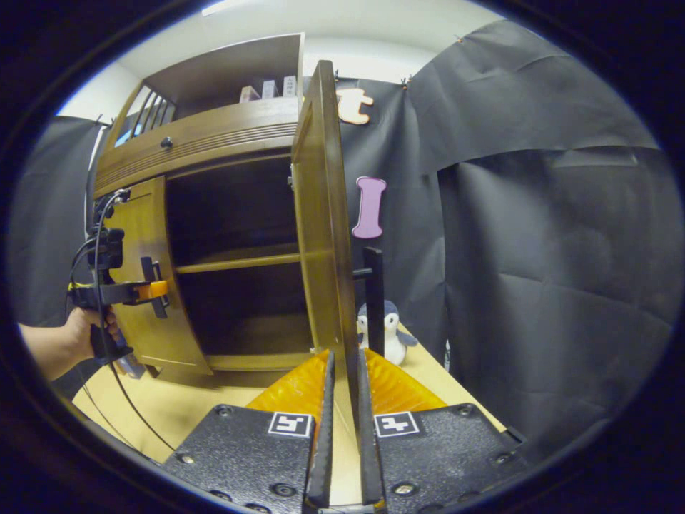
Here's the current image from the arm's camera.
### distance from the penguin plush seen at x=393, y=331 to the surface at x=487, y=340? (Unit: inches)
Roughly 17.6 inches

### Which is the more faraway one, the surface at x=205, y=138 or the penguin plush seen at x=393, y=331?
The penguin plush seen at x=393, y=331

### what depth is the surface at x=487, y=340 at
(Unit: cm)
Roughly 64.2 centimeters

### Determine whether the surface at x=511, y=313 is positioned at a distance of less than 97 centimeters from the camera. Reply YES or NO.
YES

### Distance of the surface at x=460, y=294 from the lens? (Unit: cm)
Roughly 83.6 centimeters

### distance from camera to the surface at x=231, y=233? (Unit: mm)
Roughly 624 millimeters

